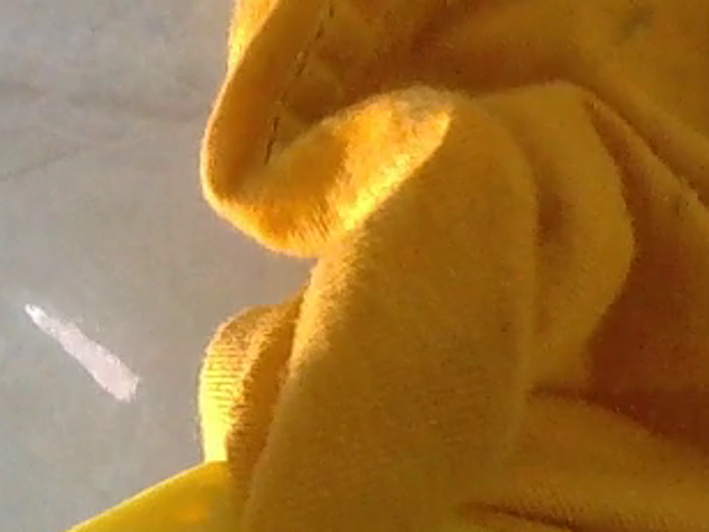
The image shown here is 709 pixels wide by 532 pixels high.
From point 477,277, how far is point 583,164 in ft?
0.078

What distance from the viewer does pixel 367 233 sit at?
0.254 feet

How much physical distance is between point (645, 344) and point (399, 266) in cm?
4.9

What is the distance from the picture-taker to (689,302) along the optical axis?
0.362 ft

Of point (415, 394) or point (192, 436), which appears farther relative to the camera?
point (192, 436)

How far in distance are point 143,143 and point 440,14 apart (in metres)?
0.047

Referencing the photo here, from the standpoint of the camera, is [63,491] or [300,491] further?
[63,491]

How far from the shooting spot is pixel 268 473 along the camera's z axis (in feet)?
0.248

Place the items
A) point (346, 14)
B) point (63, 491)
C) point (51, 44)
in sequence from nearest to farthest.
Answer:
point (346, 14) → point (51, 44) → point (63, 491)

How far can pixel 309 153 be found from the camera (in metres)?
0.094

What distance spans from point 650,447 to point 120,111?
0.265ft

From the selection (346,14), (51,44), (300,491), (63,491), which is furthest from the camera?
(63,491)

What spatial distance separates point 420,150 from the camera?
0.080 metres

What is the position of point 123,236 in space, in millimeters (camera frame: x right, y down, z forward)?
(-34, -4, 130)

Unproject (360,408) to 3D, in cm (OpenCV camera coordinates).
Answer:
(0.0, 1.1, 7.5)

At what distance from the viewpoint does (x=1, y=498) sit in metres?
0.145

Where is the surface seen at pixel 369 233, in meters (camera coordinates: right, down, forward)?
(0.001, -0.003, 0.078)

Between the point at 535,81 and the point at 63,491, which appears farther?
the point at 63,491

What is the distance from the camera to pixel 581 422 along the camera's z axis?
0.357ft

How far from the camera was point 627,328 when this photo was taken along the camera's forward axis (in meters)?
0.113

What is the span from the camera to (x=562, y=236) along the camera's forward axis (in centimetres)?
9.1

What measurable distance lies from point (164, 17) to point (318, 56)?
3.1 centimetres

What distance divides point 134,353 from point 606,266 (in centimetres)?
7.2
